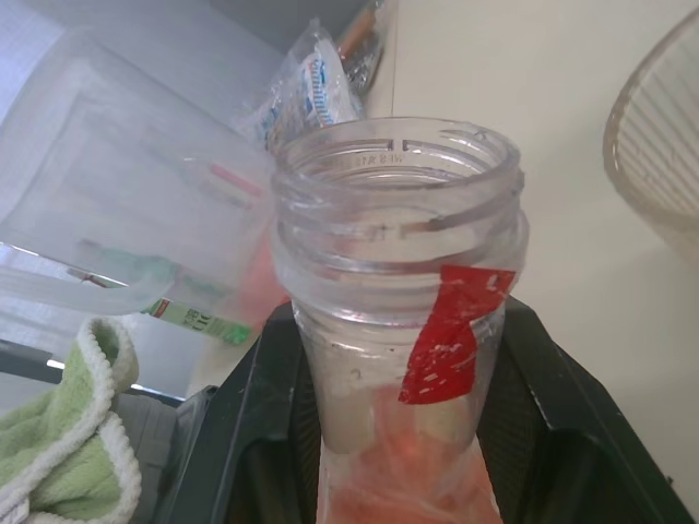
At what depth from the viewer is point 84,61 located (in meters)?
0.30

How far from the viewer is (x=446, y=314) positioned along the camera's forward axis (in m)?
0.06

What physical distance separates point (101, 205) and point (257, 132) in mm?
299

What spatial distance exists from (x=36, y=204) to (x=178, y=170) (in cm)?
9.3

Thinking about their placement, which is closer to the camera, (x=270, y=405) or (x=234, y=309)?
(x=270, y=405)

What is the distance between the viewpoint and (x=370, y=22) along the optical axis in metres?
0.52

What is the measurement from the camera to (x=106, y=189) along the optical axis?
0.978 ft

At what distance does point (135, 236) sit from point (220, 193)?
0.07m

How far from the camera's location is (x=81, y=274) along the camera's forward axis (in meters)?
0.30

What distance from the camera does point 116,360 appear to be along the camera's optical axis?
0.908 ft

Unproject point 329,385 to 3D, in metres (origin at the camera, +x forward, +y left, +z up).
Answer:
(0.065, 0.003, -0.019)

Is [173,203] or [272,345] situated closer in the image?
[272,345]

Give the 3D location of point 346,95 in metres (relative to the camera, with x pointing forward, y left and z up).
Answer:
(0.440, 0.002, 0.170)

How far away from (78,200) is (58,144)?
37mm

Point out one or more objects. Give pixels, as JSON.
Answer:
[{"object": "slim clear plastic juice bottle", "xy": [399, 328]}]

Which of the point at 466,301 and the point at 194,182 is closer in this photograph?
the point at 466,301

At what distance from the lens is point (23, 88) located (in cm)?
27.4

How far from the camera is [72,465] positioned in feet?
0.64
